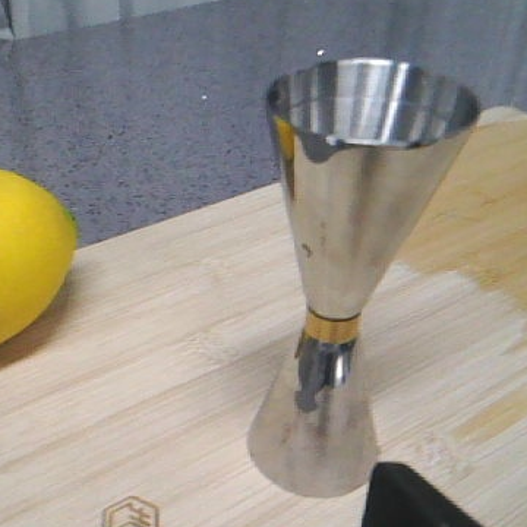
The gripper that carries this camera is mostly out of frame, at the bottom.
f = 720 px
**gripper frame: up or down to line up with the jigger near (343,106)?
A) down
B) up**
B)

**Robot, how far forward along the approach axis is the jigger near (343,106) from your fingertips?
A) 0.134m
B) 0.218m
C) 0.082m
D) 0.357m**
C)

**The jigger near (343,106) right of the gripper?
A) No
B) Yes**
B)

